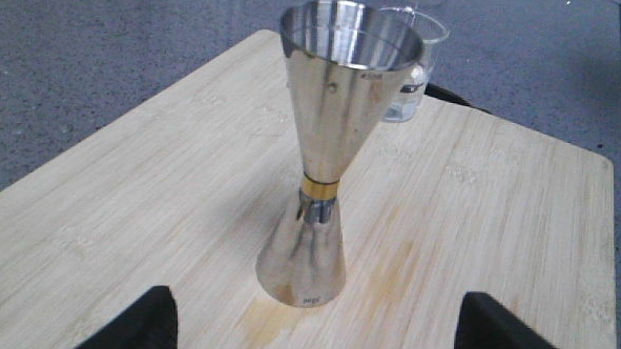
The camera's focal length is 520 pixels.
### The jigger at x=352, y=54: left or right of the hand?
Right, no doubt.

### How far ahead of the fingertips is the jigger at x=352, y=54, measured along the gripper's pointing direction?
Something like 9.1 centimeters.

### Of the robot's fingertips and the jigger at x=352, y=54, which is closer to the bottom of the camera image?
The robot's fingertips are nearer the bottom of the camera image than the jigger at x=352, y=54.

